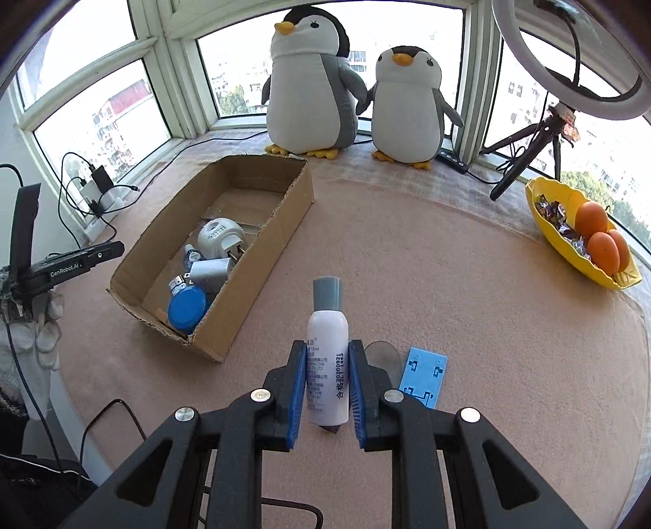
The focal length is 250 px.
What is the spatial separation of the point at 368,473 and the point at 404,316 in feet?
0.49

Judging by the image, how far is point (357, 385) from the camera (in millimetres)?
84

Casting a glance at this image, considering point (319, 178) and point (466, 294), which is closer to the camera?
point (466, 294)

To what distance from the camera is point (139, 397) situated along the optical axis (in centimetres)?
20.4

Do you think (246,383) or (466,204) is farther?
(466,204)

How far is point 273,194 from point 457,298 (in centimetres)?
28.6

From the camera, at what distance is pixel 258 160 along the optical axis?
1.052ft

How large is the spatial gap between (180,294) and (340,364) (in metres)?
0.21

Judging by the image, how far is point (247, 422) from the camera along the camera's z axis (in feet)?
0.20

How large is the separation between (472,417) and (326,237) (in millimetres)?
265

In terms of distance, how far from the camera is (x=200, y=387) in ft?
0.70

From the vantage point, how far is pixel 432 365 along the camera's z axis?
201mm

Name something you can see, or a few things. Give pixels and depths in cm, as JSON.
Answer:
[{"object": "grey disc", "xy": [381, 354], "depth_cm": 21.0}, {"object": "blue plate", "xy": [422, 377], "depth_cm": 19.7}, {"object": "bottle", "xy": [328, 358], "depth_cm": 10.7}, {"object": "box", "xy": [285, 212], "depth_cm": 26.2}]

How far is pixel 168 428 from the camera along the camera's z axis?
54 mm

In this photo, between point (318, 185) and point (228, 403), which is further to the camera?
point (318, 185)

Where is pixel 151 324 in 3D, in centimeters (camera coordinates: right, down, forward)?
(-15.6, 3.7, 18.2)

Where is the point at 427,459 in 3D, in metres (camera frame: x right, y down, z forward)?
(0.025, 0.044, 0.048)

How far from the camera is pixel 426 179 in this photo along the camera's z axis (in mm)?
360
